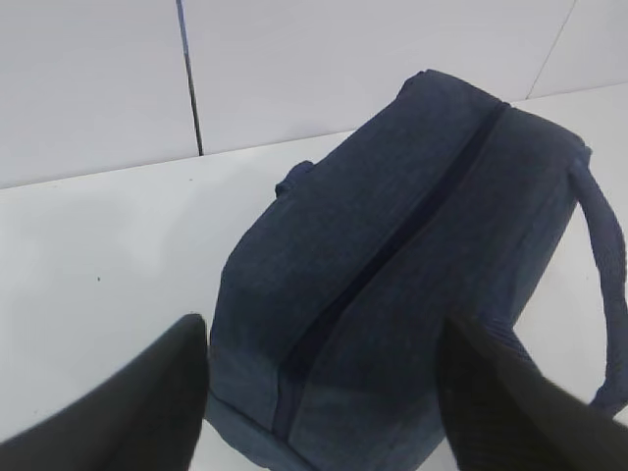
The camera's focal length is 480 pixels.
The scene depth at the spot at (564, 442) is 7 cm.
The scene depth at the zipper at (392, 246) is 18 cm.
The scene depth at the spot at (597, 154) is 52 cm.
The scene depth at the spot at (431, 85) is 25 cm.
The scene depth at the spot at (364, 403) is 16 cm.
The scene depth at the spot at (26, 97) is 33 cm.
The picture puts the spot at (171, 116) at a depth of 38 cm.
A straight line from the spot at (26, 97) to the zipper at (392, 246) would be 28 cm long.
